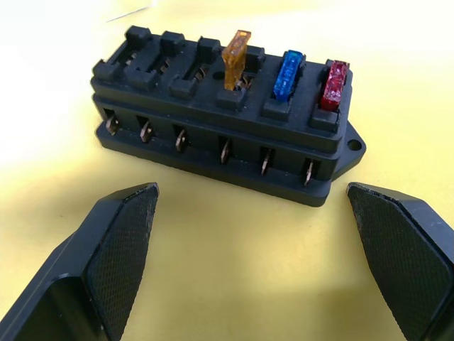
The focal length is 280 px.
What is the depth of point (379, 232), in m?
0.080
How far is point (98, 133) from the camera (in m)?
0.116
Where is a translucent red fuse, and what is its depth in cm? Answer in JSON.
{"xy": [331, 97], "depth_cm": 8.5}
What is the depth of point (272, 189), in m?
0.102
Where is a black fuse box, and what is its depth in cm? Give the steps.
Location: (169, 113)
Edge pixels: (93, 70), (365, 145)
Size in pixels = sqrt((365 - 93)^2 + (145 - 70)^2) = 282 px
Actual size ≈ 10.4 cm
Distance from the camera = focal length * actual size / size in pixels = 280 * 10.4 / 282 = 10.3 cm
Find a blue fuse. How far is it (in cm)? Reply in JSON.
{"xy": [294, 57], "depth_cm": 9.5}
